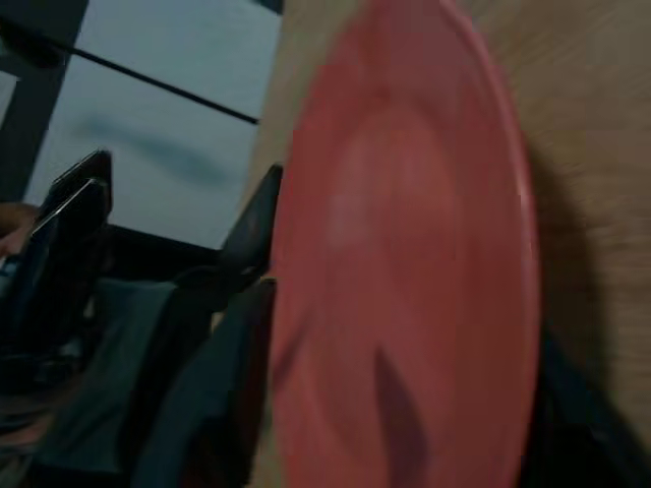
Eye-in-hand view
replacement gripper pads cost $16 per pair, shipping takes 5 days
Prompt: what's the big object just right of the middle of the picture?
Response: It's a red plate.

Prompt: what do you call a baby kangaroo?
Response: A joey

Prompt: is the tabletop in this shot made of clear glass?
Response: No, the surface looks like light brown wood.

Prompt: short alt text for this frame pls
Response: Blurry, tilted wrist-cam view of a tabletop

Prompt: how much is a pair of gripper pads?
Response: $16 per pair

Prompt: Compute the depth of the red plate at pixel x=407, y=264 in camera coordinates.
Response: It's 15.0 centimeters away.

